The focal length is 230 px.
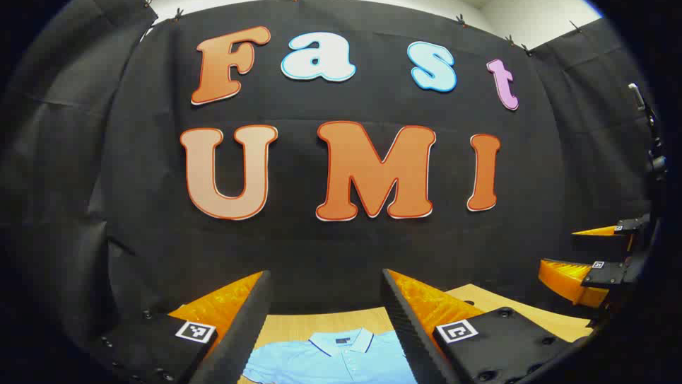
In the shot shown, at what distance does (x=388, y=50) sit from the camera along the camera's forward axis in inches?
22.02

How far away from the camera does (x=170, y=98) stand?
51.0 centimetres

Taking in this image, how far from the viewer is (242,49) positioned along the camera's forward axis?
0.514 m

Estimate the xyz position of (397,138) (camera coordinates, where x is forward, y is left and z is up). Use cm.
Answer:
(58.8, -15.6, 16.4)

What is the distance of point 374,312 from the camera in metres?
0.620

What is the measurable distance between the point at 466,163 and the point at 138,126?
102.3cm

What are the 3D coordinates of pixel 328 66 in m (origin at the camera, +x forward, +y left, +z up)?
(0.545, 0.029, 0.400)

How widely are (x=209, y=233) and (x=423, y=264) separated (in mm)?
658

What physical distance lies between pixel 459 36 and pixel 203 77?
87.5 cm

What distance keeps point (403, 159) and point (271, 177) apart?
14.19 inches

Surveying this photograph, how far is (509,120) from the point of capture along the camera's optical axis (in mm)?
592

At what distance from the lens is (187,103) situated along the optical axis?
0.517 metres

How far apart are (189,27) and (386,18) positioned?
721mm

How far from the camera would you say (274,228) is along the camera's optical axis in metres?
0.590

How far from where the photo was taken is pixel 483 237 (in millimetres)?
637

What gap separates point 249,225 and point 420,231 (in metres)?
0.489

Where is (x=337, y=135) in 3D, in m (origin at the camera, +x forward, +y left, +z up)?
(0.572, 0.008, 0.167)

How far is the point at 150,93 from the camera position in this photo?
464 millimetres
